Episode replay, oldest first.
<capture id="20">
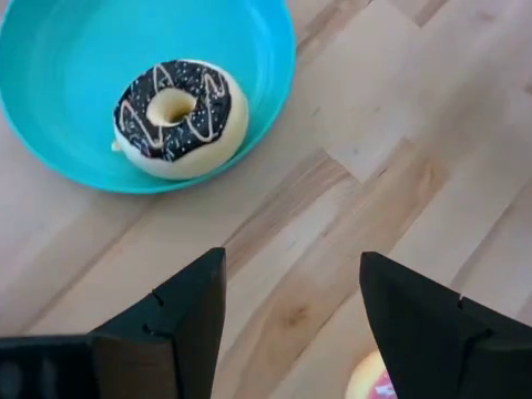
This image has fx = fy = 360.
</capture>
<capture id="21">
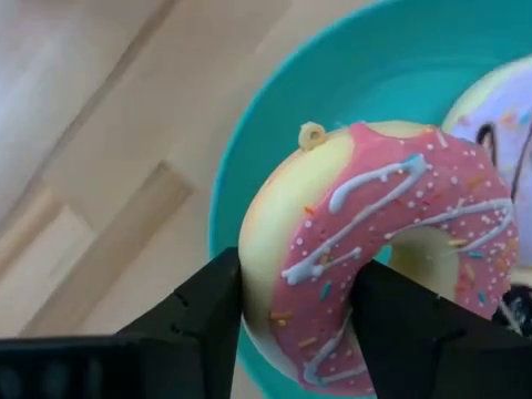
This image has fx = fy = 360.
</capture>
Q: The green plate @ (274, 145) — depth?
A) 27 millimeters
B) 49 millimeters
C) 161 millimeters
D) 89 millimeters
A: C
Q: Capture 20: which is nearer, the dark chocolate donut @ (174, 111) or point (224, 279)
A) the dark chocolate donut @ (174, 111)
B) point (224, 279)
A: B
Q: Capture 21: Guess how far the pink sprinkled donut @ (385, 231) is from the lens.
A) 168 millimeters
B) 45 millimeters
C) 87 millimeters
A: C
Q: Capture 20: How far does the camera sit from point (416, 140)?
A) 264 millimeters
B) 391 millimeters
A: A
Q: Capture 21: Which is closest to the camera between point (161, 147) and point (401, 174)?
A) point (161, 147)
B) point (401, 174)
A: B
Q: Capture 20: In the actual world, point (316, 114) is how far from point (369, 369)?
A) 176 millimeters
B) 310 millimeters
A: A
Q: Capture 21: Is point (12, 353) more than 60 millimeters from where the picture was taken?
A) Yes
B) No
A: B
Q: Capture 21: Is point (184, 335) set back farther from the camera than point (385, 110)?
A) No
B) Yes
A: A
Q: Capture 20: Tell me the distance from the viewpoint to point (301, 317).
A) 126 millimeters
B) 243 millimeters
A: B
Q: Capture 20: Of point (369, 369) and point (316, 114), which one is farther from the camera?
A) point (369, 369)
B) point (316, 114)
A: B
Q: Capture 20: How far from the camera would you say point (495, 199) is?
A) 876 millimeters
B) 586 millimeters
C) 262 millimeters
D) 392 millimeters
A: C
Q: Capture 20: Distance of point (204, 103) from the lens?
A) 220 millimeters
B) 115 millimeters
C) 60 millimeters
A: A
